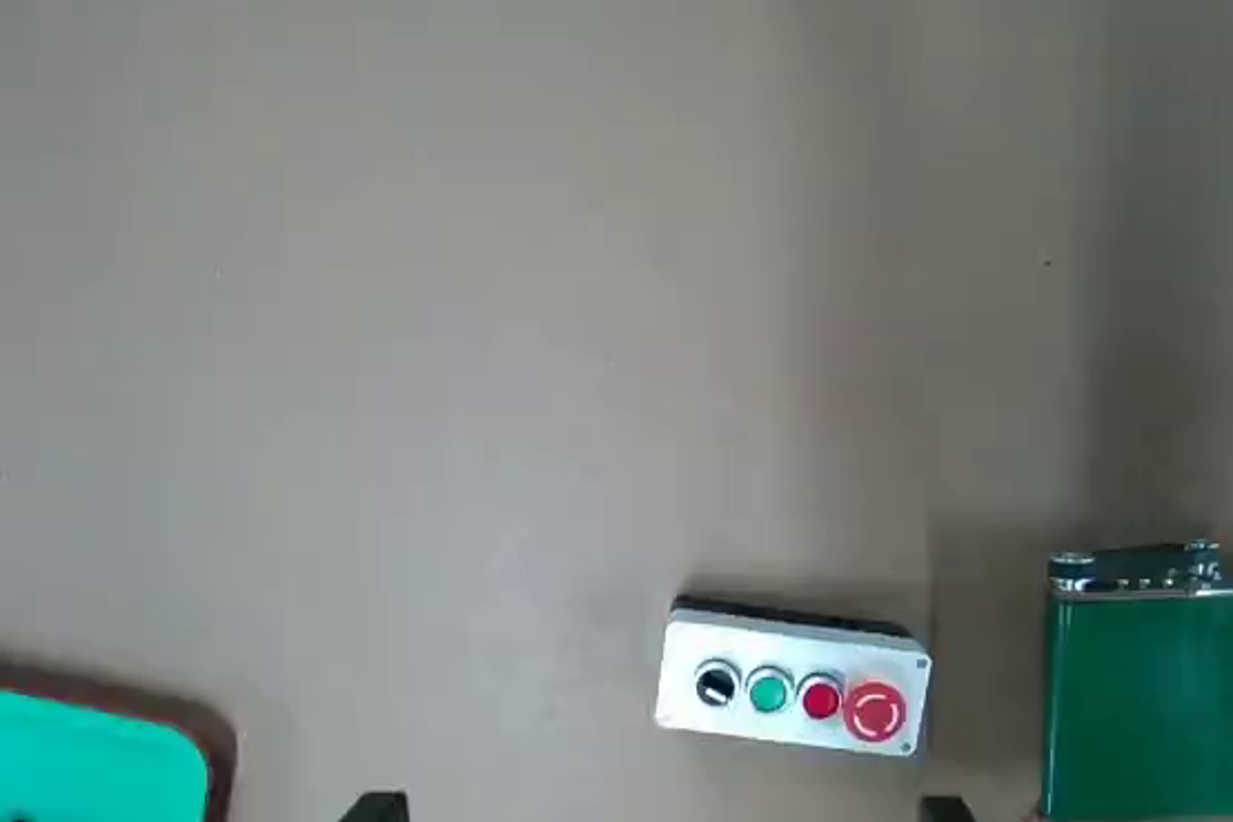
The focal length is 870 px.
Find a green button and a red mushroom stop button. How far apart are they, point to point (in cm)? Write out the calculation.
Green button: at (768, 693), depth ≈ 54.2 cm
Red mushroom stop button: at (873, 711), depth ≈ 53.4 cm
Offset across the image ≈ 6.5 cm
Depth offset = 54.2 - 53.4 = 0.8 cm
Straight-line distance = √(offset across the image² + depth offset²) = √(6.5² + 0.8²) = 6.5 cm
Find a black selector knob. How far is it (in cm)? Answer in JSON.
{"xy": [715, 678], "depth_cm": 54.2}
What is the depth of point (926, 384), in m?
0.586
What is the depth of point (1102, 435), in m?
0.593
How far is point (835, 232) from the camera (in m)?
0.569
